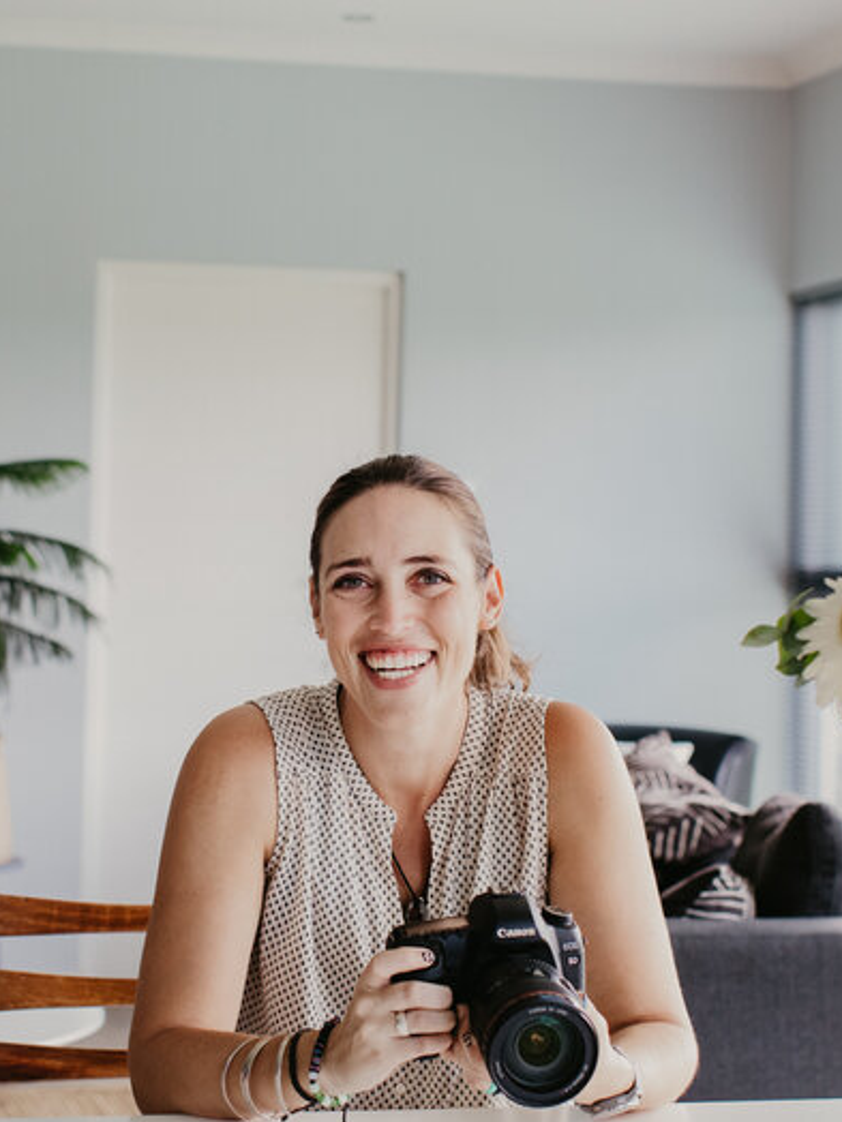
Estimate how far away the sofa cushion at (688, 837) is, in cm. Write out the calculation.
Opposite edges: (665, 732), (713, 919)
Actual size ≈ 33.8 cm
Apparent size = √((713 - 665)² + (919 - 732)²) = 193 px
Focal length ≈ 1700 px
Depth = focal length · actual size / apparent size = 1700 · 33.8 / 193 = 297.7 cm
